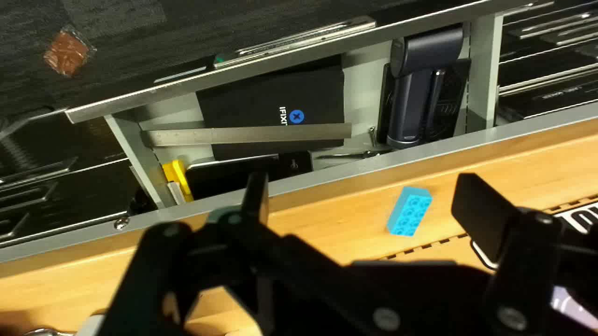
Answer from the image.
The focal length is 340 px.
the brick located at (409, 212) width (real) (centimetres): 4
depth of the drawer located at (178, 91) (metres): 0.45
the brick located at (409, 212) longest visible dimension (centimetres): 7
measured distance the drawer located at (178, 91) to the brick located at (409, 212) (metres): 0.34
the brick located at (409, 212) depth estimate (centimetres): 45
